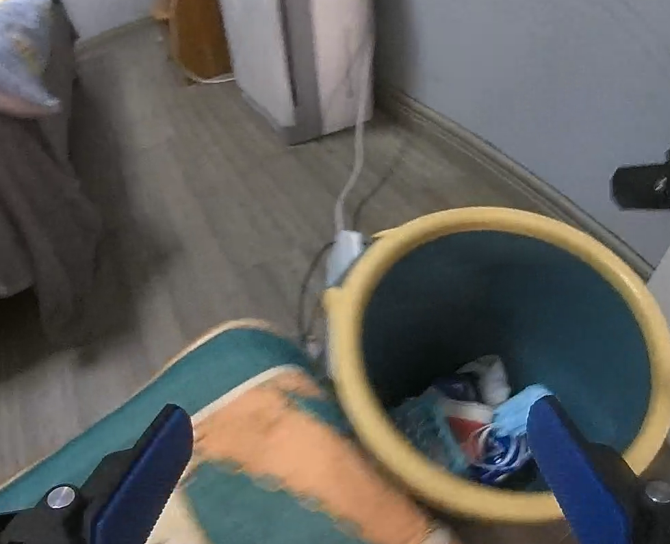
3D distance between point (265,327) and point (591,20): 58 centimetres.
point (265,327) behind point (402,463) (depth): 14 centimetres.
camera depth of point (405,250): 33 centimetres.
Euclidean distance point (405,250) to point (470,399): 22 centimetres.
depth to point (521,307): 40 centimetres.
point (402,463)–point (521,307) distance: 25 centimetres.
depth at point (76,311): 63 centimetres.
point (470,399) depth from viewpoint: 44 centimetres.
